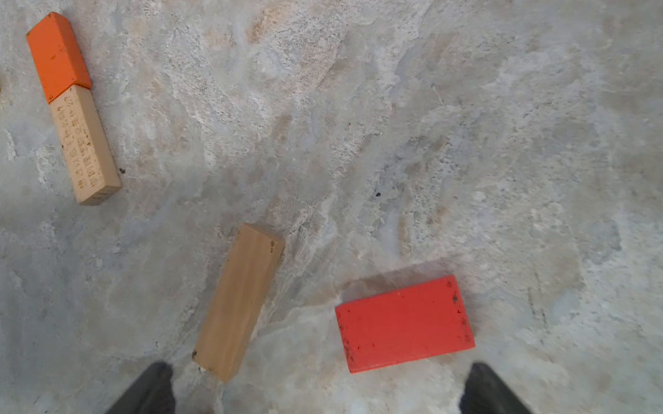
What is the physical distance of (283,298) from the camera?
0.801ft

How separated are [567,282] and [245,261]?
162 millimetres

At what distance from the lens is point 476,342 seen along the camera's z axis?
0.215 meters

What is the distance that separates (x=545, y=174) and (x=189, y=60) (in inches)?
8.74

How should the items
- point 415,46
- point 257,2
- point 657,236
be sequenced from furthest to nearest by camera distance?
point 257,2, point 415,46, point 657,236

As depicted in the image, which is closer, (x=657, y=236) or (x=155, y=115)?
(x=657, y=236)

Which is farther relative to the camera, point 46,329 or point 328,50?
point 46,329

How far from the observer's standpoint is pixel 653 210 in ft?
0.635

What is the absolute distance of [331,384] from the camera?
0.770ft

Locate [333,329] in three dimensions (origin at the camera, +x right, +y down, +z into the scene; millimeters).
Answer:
(0, 59, 235)

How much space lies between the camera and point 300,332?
0.790 ft

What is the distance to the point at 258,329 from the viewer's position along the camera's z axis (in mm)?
248

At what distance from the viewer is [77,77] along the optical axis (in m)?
0.279

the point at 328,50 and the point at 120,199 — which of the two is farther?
the point at 120,199

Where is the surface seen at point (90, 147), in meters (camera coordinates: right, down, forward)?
(-0.159, -0.038, 0.270)

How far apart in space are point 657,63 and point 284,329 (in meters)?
0.225

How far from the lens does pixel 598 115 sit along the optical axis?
200 mm

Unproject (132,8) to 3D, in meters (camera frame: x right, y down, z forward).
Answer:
(-0.144, -0.134, 0.283)

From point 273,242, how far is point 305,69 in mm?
97

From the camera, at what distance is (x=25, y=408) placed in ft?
0.961

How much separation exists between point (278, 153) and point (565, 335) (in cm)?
16.9

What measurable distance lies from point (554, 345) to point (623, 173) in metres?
0.081

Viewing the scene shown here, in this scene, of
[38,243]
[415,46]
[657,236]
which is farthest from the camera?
[38,243]
